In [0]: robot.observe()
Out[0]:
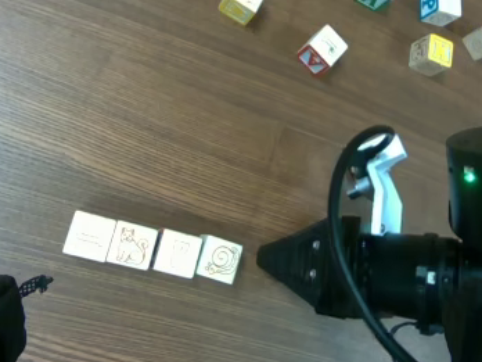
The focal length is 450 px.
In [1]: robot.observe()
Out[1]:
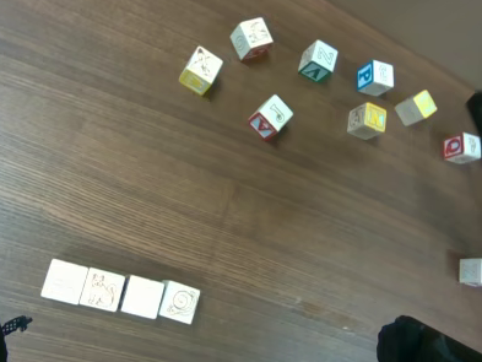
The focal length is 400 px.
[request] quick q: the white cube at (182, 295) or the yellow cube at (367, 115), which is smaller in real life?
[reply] white cube
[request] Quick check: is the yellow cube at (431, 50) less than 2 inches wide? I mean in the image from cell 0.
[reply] Yes.
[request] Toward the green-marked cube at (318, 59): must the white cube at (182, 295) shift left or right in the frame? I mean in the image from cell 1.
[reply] right
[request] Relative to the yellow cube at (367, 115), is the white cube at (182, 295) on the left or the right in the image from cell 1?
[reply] left
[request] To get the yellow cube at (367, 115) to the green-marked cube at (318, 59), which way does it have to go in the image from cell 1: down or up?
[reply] up
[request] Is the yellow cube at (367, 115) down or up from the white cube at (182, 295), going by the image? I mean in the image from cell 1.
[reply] up
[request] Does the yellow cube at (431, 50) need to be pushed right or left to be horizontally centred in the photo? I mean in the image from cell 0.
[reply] left
